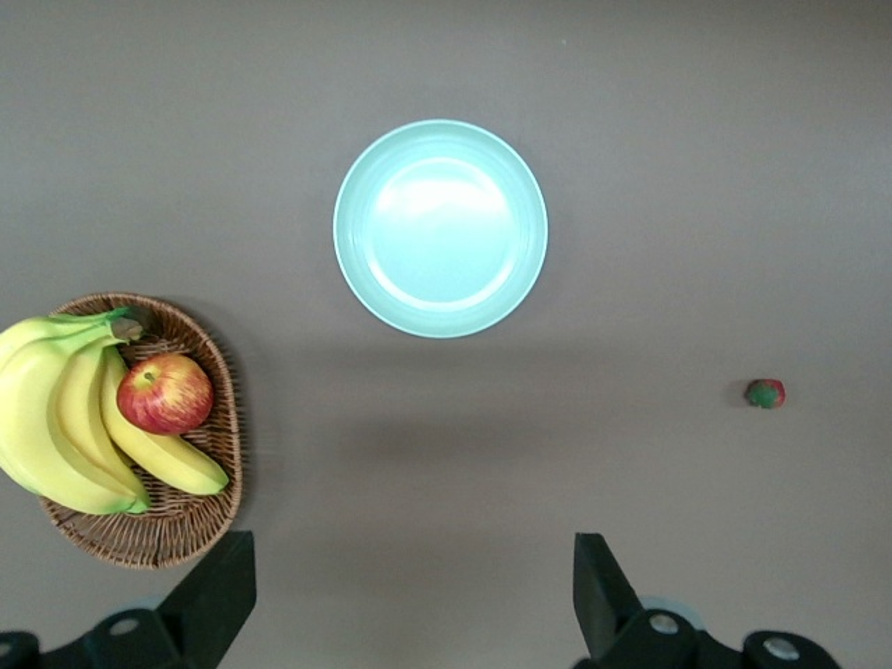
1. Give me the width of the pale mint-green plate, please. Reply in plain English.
Probably around 19.9 cm.
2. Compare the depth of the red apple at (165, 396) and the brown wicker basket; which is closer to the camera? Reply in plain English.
The red apple is the nearer one.
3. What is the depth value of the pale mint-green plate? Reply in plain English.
Roughly 51.6 cm.
